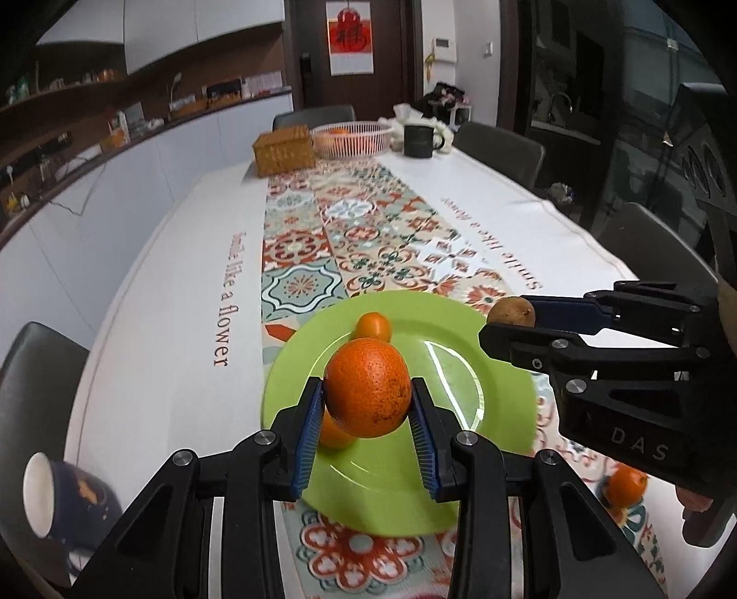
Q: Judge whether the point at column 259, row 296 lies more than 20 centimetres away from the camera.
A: Yes
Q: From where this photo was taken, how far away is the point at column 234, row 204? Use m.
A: Around 0.537 metres.
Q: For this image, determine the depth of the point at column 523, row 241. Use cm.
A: About 38.8 centimetres.
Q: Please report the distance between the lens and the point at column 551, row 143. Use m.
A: Depth: 1.494 metres.
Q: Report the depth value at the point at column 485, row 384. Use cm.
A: 21.8 centimetres, roughly.
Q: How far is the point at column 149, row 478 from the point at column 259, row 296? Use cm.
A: That's roughly 23.9 centimetres.
